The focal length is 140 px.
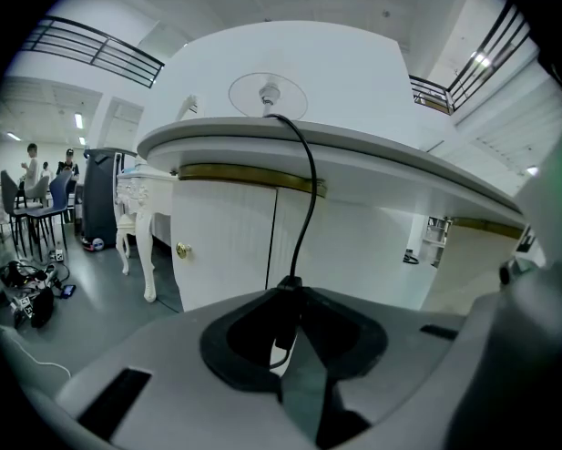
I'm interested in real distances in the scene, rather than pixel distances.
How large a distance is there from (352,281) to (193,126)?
803 millimetres

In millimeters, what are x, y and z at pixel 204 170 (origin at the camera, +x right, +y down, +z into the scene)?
(-119, -84, 191)

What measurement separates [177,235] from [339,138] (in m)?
0.28

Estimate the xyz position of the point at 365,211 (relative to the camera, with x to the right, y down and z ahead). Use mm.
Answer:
(400, -61, 584)

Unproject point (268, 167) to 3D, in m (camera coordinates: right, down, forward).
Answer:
(-0.018, -0.081, 0.182)

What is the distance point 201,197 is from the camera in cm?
19.1

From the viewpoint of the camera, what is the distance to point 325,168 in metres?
0.15

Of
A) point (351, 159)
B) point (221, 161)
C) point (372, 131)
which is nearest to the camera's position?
point (351, 159)

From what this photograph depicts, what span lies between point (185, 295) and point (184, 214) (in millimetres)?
177

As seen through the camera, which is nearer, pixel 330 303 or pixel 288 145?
pixel 330 303

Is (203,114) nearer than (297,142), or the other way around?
(297,142)

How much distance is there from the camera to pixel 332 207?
0.63m

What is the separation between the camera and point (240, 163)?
0.589 feet

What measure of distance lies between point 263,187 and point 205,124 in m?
0.11

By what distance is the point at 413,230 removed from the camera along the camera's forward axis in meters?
2.52

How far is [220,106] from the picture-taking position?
807mm

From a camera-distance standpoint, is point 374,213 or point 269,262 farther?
point 374,213

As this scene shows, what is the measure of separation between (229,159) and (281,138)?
8.2 centimetres

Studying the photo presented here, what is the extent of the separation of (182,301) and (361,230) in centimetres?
71.8

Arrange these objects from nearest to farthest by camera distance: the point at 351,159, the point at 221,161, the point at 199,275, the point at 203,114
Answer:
the point at 351,159 < the point at 221,161 < the point at 199,275 < the point at 203,114

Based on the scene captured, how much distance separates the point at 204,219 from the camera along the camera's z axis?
0.638ft

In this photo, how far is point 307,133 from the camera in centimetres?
10.6

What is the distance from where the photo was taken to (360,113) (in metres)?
0.52
